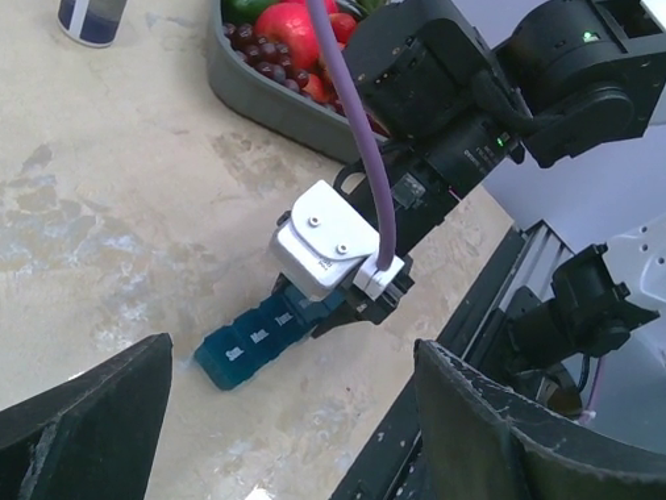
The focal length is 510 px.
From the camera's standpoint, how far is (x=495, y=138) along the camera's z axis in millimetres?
301

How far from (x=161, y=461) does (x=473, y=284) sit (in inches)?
16.60

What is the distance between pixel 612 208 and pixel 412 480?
1.800 feet

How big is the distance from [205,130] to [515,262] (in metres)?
0.45

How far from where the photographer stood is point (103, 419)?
0.10m

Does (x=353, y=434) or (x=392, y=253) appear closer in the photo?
(x=392, y=253)

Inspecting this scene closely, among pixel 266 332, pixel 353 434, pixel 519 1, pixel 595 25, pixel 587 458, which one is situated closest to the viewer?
pixel 587 458

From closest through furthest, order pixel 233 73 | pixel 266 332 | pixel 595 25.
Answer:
pixel 595 25 < pixel 266 332 < pixel 233 73

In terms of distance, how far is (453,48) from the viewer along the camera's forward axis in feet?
0.86

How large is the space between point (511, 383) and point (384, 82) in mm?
382

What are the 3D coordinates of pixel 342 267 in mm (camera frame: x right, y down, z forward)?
(5, 9, 256)

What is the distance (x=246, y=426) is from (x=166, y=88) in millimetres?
332

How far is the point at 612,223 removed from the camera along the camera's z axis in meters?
0.76

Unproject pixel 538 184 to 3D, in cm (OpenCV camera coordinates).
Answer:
(31.4, -9.9, 79.1)

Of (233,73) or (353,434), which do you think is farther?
(233,73)

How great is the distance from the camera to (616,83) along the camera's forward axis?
0.27 meters

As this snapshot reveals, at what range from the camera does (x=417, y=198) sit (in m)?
0.31

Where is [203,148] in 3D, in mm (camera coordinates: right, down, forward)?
(-122, -96, 482)

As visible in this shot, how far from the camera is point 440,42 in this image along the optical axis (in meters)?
0.26

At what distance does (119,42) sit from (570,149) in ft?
1.39

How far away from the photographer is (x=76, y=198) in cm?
37.6

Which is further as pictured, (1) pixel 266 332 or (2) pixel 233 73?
(2) pixel 233 73

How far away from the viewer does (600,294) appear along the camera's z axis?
479 millimetres
